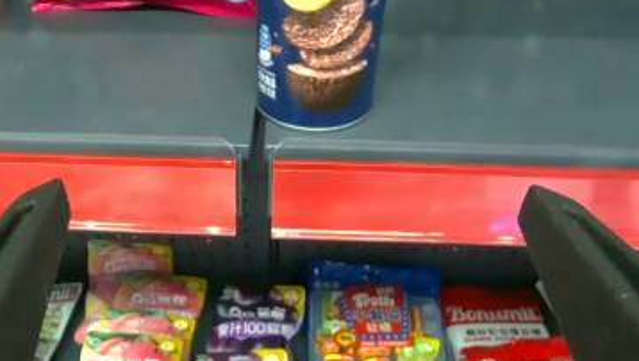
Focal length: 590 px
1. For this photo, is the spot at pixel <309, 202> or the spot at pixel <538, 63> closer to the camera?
The spot at pixel <309, 202>
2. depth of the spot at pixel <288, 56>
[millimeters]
291 mm
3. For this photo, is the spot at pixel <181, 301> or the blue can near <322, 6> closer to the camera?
The blue can near <322, 6>
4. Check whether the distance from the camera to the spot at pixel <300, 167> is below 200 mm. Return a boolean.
False
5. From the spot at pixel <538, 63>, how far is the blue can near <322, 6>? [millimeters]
172 mm
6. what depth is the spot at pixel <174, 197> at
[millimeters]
289 mm
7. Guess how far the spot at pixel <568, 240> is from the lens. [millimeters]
110 mm
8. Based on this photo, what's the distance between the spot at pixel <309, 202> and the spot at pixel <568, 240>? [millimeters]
191 mm
